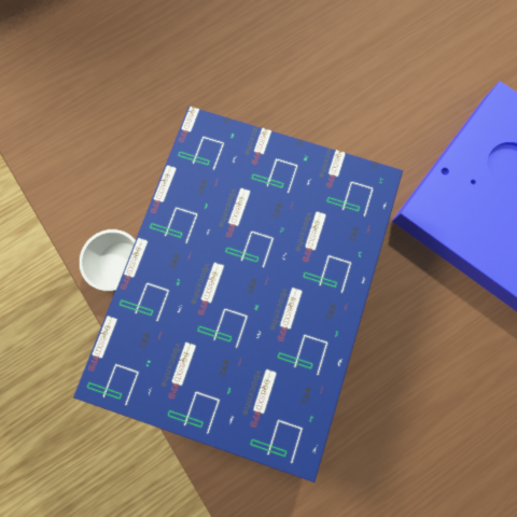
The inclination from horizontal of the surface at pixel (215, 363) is 0 deg.
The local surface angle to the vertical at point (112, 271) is 90 deg.
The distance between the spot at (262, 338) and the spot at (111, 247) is 190 millimeters.
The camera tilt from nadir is 10 deg.
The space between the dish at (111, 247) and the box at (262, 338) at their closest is 20 millimeters.
